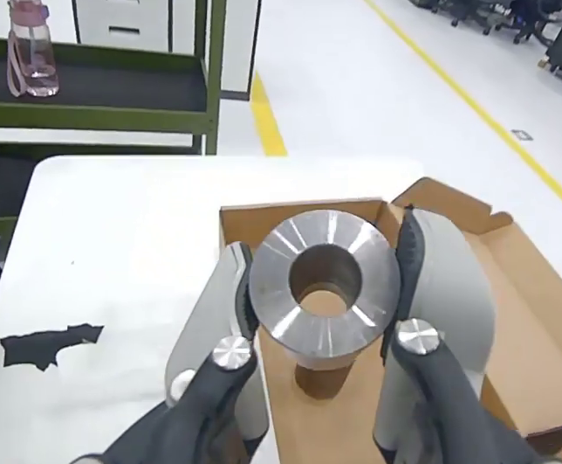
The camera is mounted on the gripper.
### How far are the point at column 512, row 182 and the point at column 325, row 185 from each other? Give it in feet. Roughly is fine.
approximately 5 ft

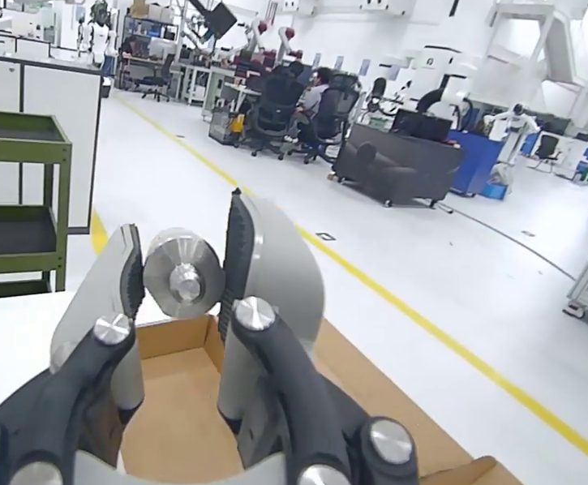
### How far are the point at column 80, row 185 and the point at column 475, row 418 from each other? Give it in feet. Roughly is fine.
approximately 6 ft

